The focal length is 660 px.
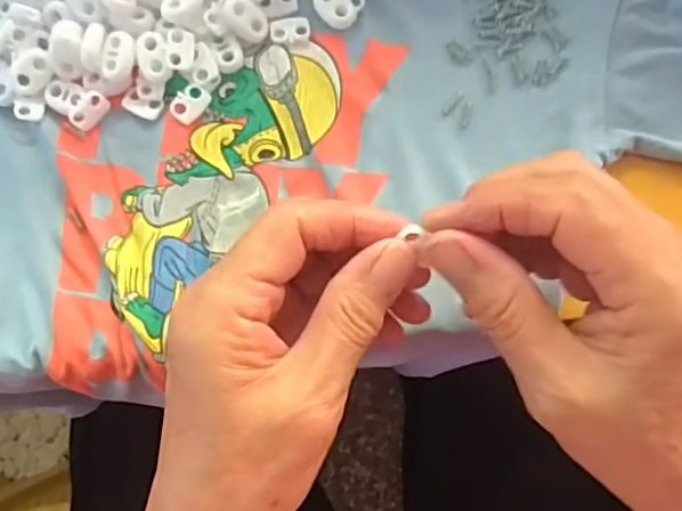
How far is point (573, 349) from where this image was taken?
7.93 inches

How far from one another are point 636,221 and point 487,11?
0.148m

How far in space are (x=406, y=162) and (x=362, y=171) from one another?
0.80 inches

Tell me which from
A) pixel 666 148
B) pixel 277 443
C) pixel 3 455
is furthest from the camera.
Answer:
pixel 3 455

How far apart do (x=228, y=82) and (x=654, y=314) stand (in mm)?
210

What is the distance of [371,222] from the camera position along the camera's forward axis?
0.217 meters

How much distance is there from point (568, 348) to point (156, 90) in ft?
0.700

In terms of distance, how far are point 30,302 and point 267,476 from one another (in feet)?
0.505

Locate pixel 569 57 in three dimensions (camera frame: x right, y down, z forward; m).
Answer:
(0.103, -0.089, 0.297)

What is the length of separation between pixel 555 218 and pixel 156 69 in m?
0.194

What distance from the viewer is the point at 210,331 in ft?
0.658

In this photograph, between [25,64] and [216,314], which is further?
[25,64]

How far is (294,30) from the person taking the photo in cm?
30.8

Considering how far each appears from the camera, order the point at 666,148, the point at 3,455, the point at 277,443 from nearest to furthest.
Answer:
the point at 277,443, the point at 666,148, the point at 3,455

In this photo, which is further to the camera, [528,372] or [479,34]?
[479,34]

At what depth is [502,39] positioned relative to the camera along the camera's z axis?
301mm

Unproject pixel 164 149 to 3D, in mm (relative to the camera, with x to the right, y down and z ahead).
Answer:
(-80, -48, 301)

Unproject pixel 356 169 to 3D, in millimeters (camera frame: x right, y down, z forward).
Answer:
(7, -39, 297)

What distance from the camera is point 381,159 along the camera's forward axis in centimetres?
29.6

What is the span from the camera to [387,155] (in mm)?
296

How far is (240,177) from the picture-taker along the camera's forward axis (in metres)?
0.300

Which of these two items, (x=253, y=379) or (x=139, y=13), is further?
(x=139, y=13)

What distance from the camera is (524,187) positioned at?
20.1cm
